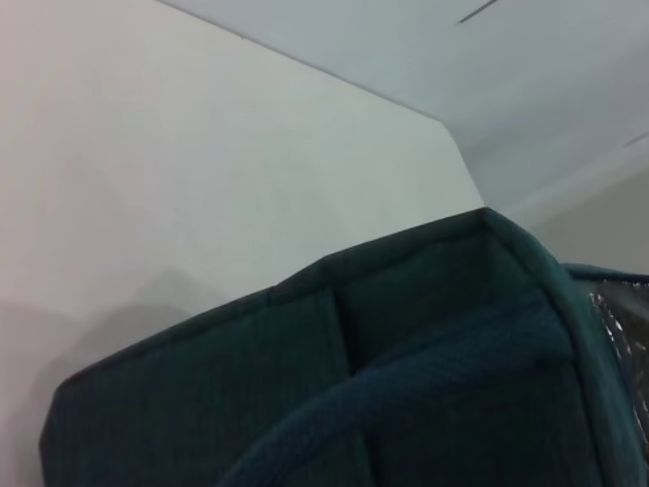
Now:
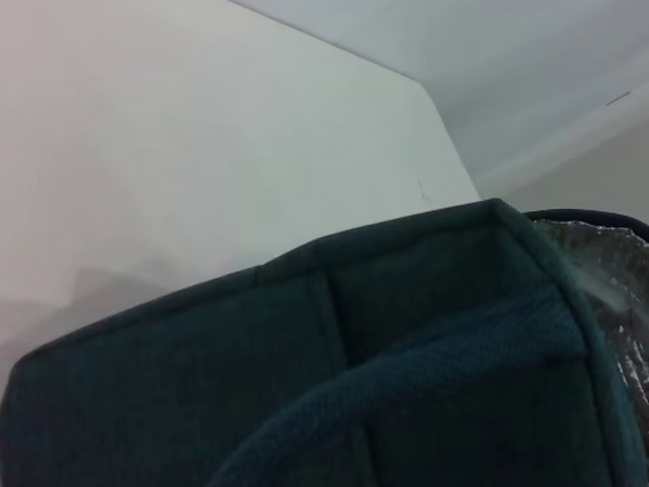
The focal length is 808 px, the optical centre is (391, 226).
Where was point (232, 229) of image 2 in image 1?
[260, 263]
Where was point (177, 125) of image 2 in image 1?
[212, 163]
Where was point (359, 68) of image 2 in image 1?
[384, 108]
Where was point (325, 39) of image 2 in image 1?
[351, 80]
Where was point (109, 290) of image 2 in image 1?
[147, 320]
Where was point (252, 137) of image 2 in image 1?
[281, 175]
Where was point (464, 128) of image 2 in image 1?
[484, 166]
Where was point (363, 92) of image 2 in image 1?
[387, 131]
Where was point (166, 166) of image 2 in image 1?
[201, 202]
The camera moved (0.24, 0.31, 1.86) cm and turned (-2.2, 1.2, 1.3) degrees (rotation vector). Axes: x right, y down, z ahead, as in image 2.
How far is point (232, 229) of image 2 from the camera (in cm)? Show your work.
Same point in image 1: (260, 263)
Lens distortion: small
Without the rotation = (260, 263) rotated by (2.2, -1.2, -1.3) degrees = (243, 235)
Shift in x = 243 - 232 = 11 px
Pixels from centre = 243 - 391 = -148 px
Depth = (focal length · move right - pixels from centre · move ahead) / shift = (808 · 0.24 - (-148) · 1.86) / 11 = (193.92 - (-275.28)) / 11 = 469.2 / 11 = 42.7 cm
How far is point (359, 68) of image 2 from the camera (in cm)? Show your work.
Same point in image 1: (384, 108)
Lens distortion: small
Without the rotation = (384, 108) rotated by (2.2, -1.2, -1.3) degrees = (364, 76)
Shift in y = 76 - 68 = 8 px, too small to triangulate
Depth ≈ 70.0 cm
